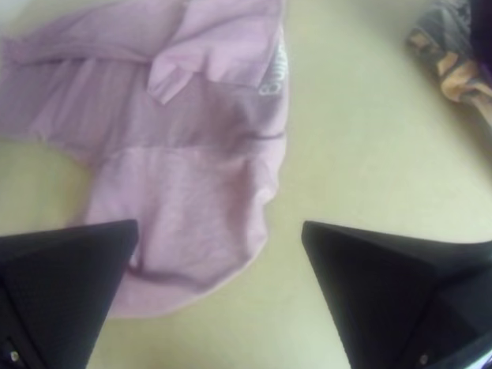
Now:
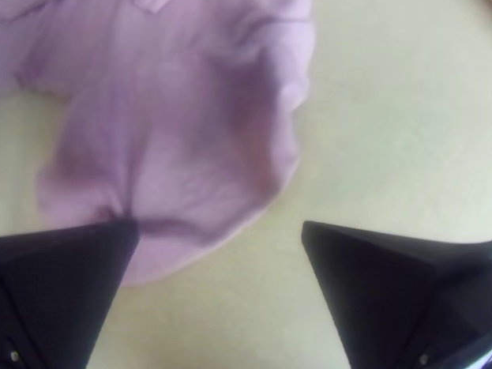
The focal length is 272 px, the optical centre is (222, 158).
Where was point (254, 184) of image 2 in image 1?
[235, 253]
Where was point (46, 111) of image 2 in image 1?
[64, 170]
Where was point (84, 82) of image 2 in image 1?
[101, 154]
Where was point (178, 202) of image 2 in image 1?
[179, 261]
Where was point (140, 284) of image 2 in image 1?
[146, 318]
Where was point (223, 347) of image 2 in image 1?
[209, 365]
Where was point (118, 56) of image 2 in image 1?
[132, 138]
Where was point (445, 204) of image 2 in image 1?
hidden
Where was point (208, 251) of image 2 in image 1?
[200, 297]
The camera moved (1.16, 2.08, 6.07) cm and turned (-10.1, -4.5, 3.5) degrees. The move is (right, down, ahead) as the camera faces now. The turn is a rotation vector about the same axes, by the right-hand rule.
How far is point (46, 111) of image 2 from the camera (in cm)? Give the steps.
Match in image 1: (64, 170)
Lens distortion: too large to triangulate
Depth by eye ≈ 21.1 cm
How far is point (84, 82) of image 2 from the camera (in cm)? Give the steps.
Match in image 1: (101, 154)
Lens distortion: too large to triangulate
Depth by eye ≈ 20.0 cm
